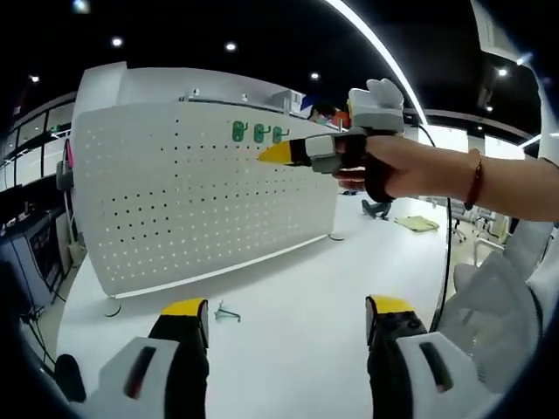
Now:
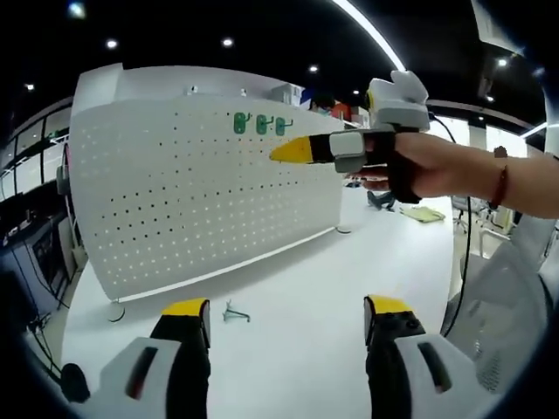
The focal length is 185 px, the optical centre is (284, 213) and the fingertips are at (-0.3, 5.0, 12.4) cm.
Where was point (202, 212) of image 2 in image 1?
[199, 215]
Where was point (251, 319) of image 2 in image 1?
[241, 319]
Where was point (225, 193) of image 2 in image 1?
[222, 198]
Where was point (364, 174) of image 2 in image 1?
[345, 176]
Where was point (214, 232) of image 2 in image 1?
[210, 235]
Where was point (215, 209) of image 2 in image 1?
[212, 213]
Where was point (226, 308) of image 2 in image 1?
[218, 308]
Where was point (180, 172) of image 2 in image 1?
[179, 176]
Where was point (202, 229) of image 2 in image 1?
[199, 231]
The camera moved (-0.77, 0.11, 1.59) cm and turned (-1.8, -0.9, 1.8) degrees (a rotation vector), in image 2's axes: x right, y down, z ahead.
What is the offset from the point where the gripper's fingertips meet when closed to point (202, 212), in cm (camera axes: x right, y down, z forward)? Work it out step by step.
In image 1: (199, 215)
Lens distortion: small
With the camera's turn undone = (199, 215) rotated by (1.8, 0.9, -1.8) degrees = (203, 212)
Parallax in x = 203 - 202 = 1 px, too small to triangulate
Estimated depth: about 32.8 cm
Right of the camera: about -15.6 cm
Down from the camera: about -0.2 cm
Offset = (right, down, depth) - fingertips = (-15.6, -0.2, 32.8) - (-0.3, 5.0, 12.4) = (-15.3, -5.2, 20.4) cm
If I closed now, would that point be between the fingertips? no
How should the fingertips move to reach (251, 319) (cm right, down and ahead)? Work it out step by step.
In image 1: (241, 319)
Lens distortion: too large to triangulate
Estimated depth: about 26.6 cm
Right of the camera: about -5.4 cm
Down from the camera: about 17.4 cm
Offset = (right, down, depth) - fingertips = (-5.4, 17.4, 26.6) - (-0.3, 5.0, 12.4) = (-5.1, 12.4, 14.2) cm
If I closed now, would that point be between the fingertips? no
